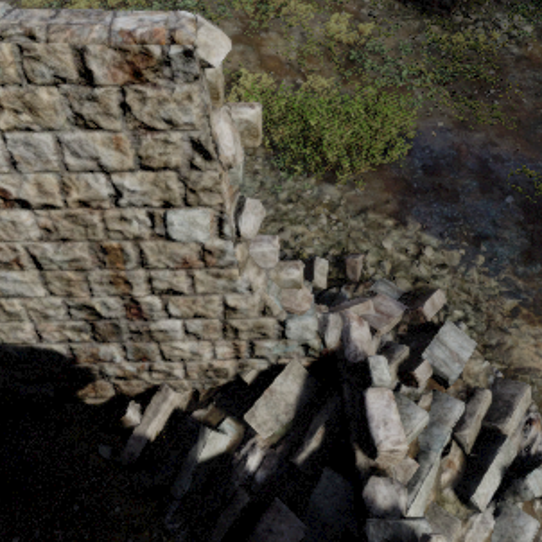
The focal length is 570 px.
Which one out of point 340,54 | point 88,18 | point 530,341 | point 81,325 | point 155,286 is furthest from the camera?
point 340,54

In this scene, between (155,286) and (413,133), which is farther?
(413,133)

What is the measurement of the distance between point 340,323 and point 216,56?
153 inches

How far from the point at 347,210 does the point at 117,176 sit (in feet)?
17.2

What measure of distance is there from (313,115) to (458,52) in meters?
4.16

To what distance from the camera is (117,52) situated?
3670 millimetres

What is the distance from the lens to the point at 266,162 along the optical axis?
9.69 m

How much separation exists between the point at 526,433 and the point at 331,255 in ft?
10.7

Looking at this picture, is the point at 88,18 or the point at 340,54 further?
the point at 340,54

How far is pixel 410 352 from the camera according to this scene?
24.4 ft

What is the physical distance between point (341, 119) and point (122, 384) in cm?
550

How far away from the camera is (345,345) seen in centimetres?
687

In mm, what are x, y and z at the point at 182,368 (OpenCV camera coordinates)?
(-1052, 1082, 6974)

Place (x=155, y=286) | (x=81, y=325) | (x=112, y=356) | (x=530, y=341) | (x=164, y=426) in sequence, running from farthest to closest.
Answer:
(x=530, y=341), (x=164, y=426), (x=112, y=356), (x=81, y=325), (x=155, y=286)

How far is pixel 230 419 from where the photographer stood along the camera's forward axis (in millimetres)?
7033

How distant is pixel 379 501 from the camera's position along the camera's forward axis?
19.0 ft

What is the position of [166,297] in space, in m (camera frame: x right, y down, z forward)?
(-1.07, 0.23, 5.87)

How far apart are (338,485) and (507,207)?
5308 mm

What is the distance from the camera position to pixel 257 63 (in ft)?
34.7

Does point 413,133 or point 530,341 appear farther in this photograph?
point 413,133

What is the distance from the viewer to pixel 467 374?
748 cm

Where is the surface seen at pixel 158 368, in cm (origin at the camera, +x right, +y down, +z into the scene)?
(-132, 108, 694)

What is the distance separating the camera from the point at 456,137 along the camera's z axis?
398 inches
